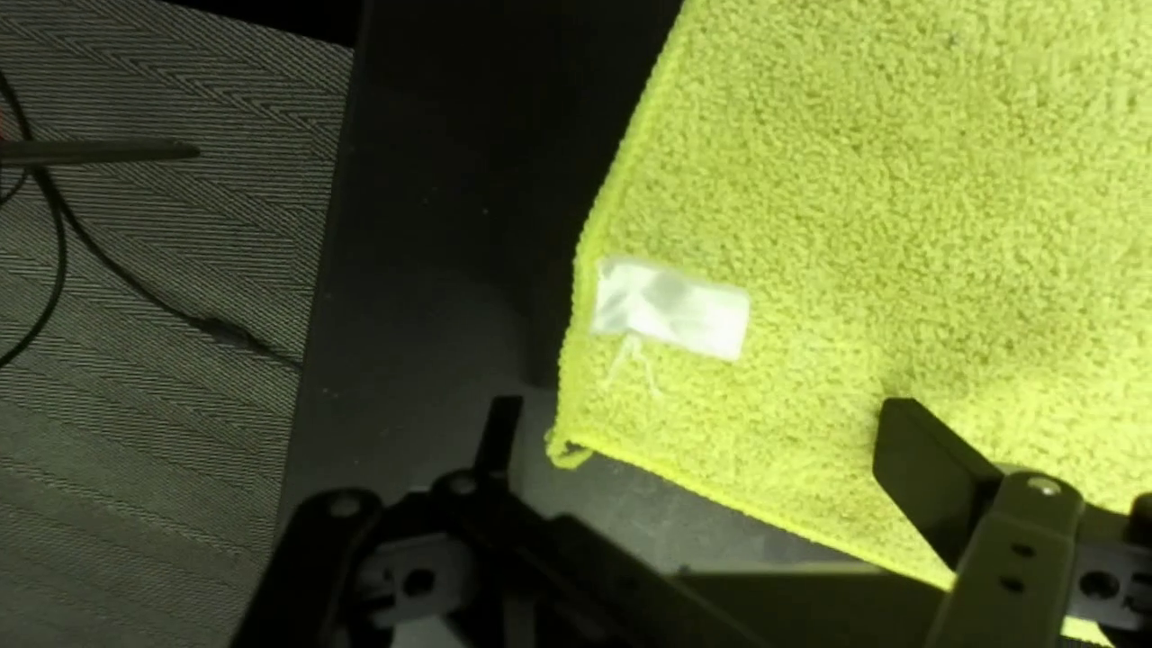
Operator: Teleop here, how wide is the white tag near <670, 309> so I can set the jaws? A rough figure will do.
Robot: 2 cm
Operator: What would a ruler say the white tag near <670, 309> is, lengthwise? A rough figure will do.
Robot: 4 cm
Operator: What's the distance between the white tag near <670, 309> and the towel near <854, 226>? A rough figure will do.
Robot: 5 cm
